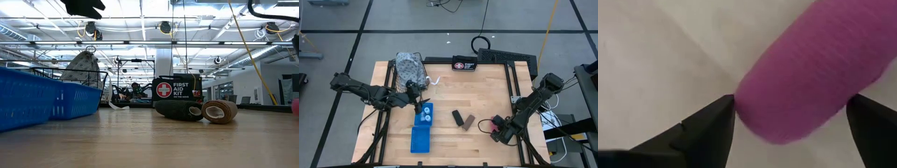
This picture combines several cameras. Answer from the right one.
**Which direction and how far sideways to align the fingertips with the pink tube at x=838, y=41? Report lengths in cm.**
right 1.6 cm

